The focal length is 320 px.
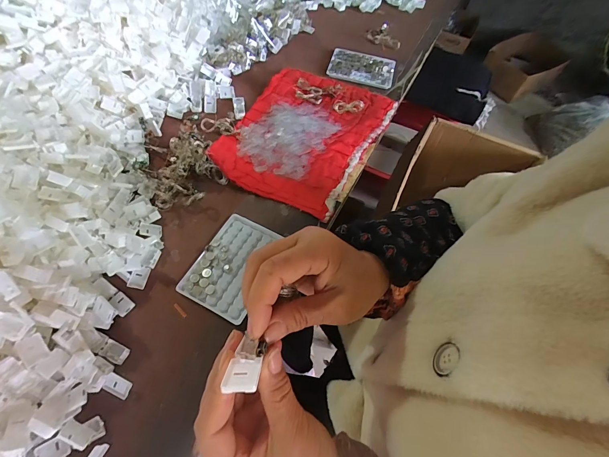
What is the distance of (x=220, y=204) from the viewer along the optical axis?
46.5cm

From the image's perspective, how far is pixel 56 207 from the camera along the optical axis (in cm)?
36.4

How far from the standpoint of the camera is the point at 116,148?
0.470 metres

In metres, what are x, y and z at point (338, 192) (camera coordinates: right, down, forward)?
(0.052, -0.055, 0.482)

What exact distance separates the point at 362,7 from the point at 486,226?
30.11 inches

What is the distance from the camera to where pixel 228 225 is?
17.50 inches

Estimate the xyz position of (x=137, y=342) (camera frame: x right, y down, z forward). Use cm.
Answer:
(-19.1, 13.0, 36.2)

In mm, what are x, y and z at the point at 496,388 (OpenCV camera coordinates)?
(108, 90, 179)

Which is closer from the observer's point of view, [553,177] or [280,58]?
[553,177]

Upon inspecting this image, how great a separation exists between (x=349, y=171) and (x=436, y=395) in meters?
0.354

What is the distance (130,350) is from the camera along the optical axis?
0.356 metres

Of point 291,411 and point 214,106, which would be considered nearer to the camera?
point 291,411

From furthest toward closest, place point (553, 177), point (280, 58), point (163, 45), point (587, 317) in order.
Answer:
point (280, 58) > point (163, 45) > point (553, 177) > point (587, 317)

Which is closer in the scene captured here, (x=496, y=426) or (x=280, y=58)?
(x=496, y=426)

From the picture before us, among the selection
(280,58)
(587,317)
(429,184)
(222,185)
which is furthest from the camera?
(429,184)

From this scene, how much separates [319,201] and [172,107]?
1.008 ft

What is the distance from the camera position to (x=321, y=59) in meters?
0.700

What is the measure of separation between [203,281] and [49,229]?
6.85 inches

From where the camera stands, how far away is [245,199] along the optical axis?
46.9cm

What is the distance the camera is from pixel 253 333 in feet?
0.665

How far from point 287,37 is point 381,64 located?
20.2 cm

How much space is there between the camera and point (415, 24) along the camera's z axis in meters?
0.844

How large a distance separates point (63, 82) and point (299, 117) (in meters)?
0.346
